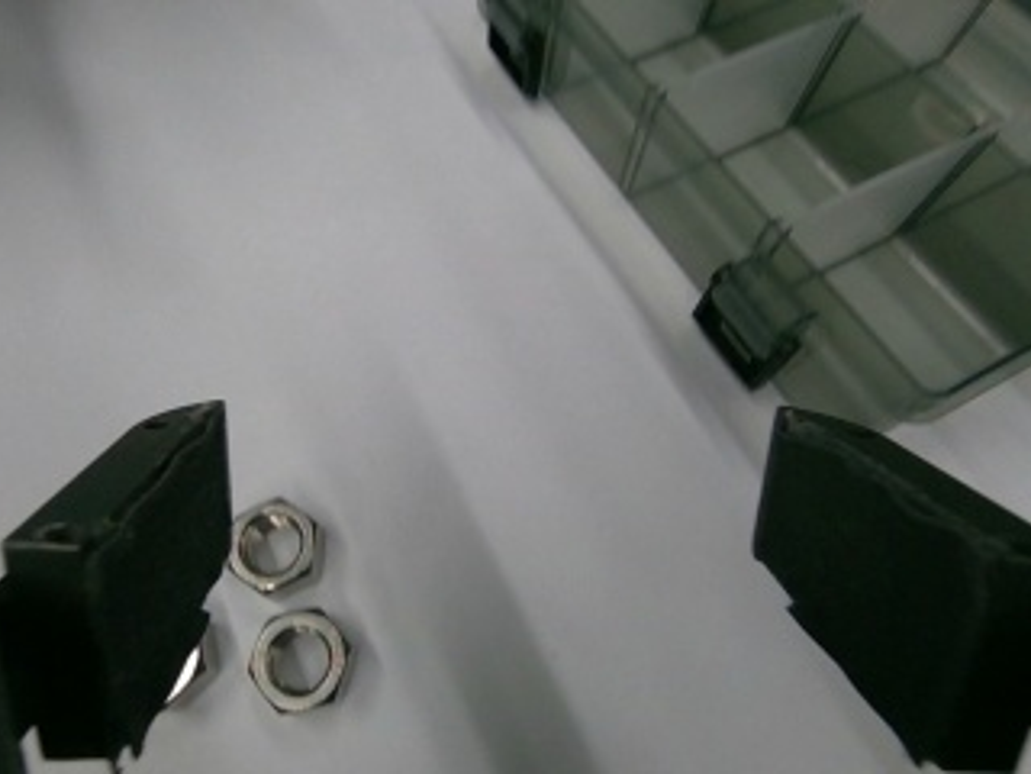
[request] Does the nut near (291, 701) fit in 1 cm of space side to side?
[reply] no
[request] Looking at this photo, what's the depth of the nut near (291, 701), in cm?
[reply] 15.4
